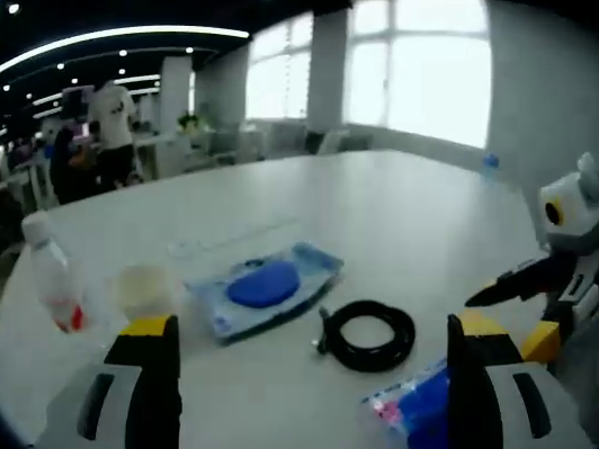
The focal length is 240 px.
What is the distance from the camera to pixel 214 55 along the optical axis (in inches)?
172.03

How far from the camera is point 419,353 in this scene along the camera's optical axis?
0.219m

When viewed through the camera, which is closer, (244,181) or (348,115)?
(244,181)

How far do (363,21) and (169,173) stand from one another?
2.993 m

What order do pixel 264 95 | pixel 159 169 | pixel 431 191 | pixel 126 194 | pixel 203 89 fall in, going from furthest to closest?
pixel 203 89 → pixel 264 95 → pixel 159 169 → pixel 431 191 → pixel 126 194

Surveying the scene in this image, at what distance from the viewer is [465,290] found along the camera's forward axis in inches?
12.17

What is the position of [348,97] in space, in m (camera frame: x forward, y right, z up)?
(2.537, 0.575, 1.524)

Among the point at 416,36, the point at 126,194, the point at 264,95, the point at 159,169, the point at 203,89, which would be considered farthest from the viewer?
the point at 203,89

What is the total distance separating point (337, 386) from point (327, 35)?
11.236 feet

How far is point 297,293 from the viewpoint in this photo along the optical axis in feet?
1.010

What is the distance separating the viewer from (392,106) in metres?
2.182

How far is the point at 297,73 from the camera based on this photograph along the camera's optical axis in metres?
2.949

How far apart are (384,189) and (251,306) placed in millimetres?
661

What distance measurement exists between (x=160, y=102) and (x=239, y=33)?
2204 mm

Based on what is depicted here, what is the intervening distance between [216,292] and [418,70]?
257.8 cm

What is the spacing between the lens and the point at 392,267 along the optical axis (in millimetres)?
378

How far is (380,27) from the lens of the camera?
189.3 cm

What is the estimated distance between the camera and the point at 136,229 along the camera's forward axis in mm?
456

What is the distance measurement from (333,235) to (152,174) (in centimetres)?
286.5

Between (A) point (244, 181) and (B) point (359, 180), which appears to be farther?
(B) point (359, 180)

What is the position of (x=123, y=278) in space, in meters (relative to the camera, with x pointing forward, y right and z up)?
(0.206, -0.195, -0.061)

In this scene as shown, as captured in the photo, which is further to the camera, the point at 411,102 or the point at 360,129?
the point at 360,129

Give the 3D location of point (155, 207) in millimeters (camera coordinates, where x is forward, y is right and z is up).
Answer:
(567, -392, 43)
